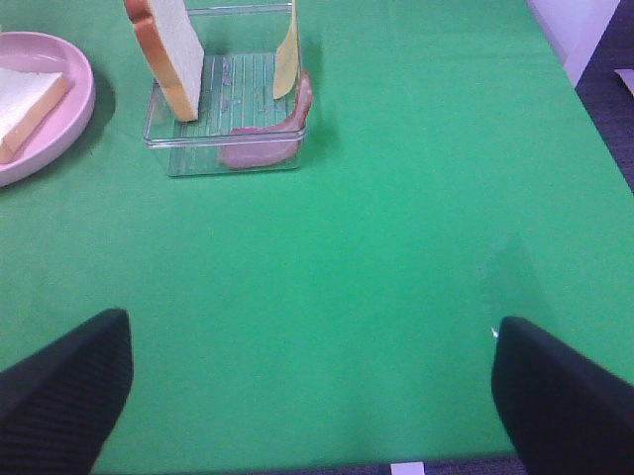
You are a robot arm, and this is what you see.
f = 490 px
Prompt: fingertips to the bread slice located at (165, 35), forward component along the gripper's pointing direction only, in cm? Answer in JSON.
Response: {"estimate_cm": 34.4}

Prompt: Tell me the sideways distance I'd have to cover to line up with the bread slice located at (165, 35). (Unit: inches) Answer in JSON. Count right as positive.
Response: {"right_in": -4.7}

